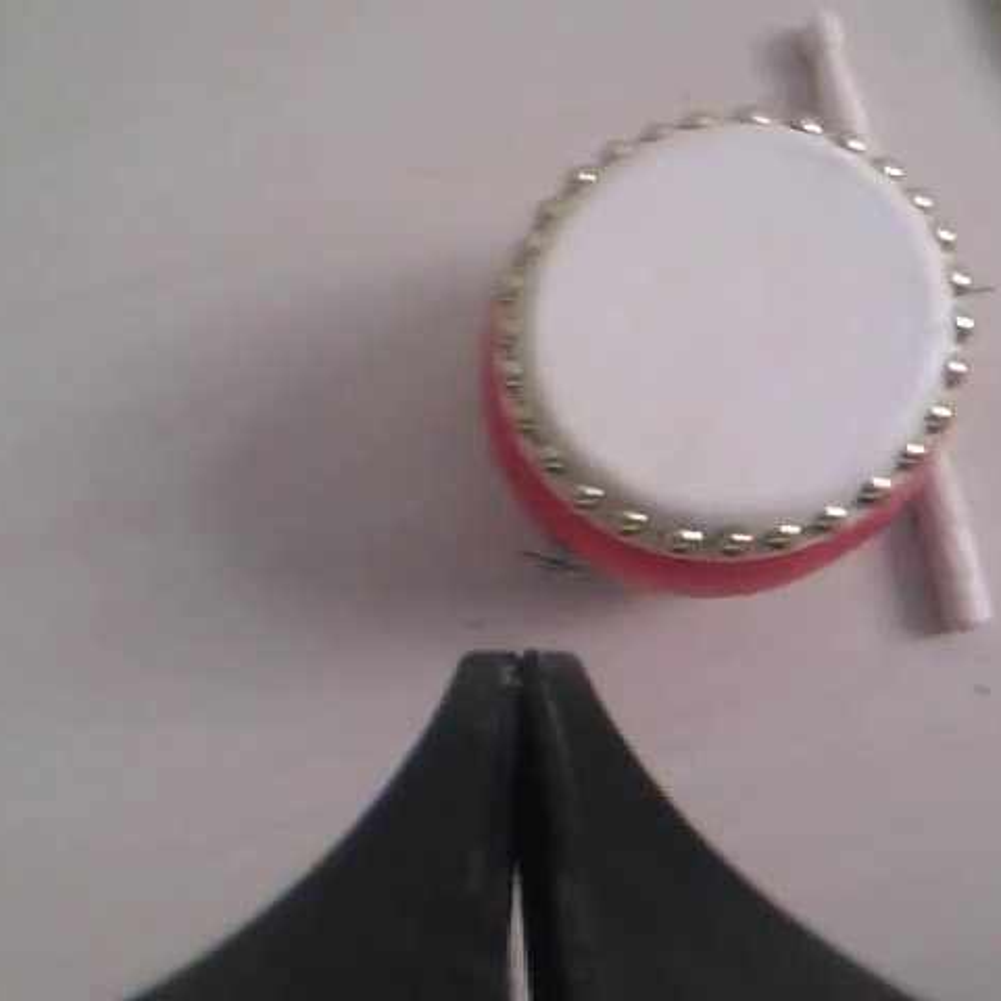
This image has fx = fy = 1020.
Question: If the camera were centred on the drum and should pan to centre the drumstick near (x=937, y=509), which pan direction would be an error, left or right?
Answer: left

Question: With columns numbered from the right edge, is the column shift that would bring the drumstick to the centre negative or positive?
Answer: positive

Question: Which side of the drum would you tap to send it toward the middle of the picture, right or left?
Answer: right

